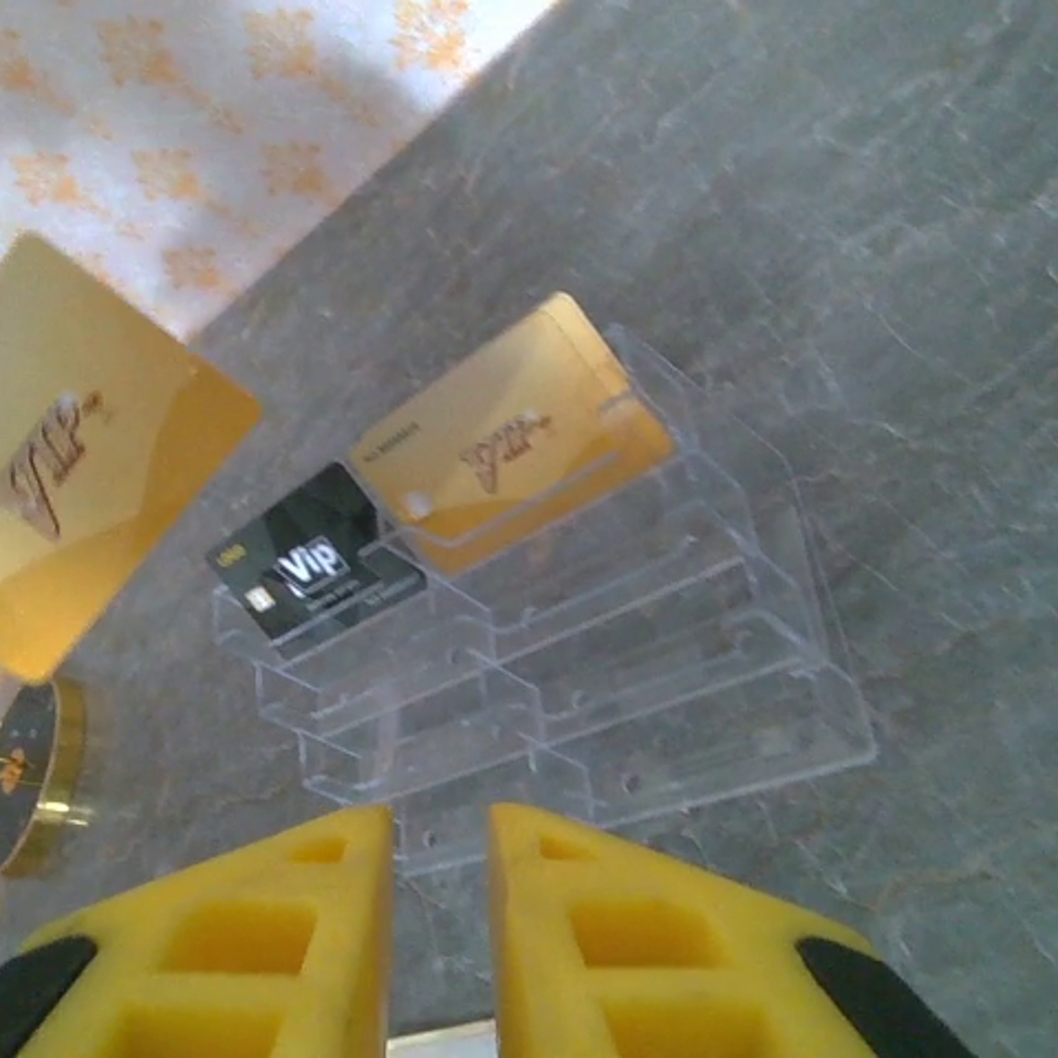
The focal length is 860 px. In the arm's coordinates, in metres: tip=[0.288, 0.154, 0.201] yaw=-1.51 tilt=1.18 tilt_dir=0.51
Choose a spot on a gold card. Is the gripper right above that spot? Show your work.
Gold card: pixel (62, 428)
Going straight down, the gripper lands at: (1016, 939)
Gap right in the image ≈ -0.079 m
Gap up in the image ≈ 0.085 m
Image right, in the arm's axes = (cos(yaw), sin(yaw)) = (cos(-1.51), sin(-1.51)) = (0.061, -0.998)
Image up, in the arm's axes = (-sin(yaw), cos(yaw)) = (0.998, 0.061)
Move = gap right × image right + gap up × image up = -0.079 × (0.061, -0.998) + 0.085 × (0.998, 0.061) = (0.080, 0.084) m
New position = tip + move = (0.288, 0.154) + (0.080, 0.084) = (0.368, 0.238) m
Distance to move = √(0.080² + 0.084²) = 0.116 m
Lined up (within 0.02 m)? 0.116 ≥ 0.02, so no
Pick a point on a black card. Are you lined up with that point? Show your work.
Black card: pixel (303, 571)
Going straight down, the gripper lands at: (1016, 939)
Gap right in the image ≈ -0.171 m
Gap up in the image ≈ 0.129 m
Image right, in the arm's axes = (cos(yaw), sin(yaw)) = (cos(-1.51), sin(-1.51)) = (0.061, -0.998)
Image up, in the arm's axes = (-sin(yaw), cos(yaw)) = (0.998, 0.061)
Move = gap right × image right + gap up × image up = -0.171 × (0.061, -0.998) + 0.129 × (0.998, 0.061) = (0.118, 0.179) m
New position = tip + move = (0.288, 0.154) + (0.118, 0.179) = (0.406, 0.333) m
Distance to move = √(0.118² + 0.179²) = 0.214 m
Lined up (within 0.02 m)? 0.214 ≥ 0.02, so no
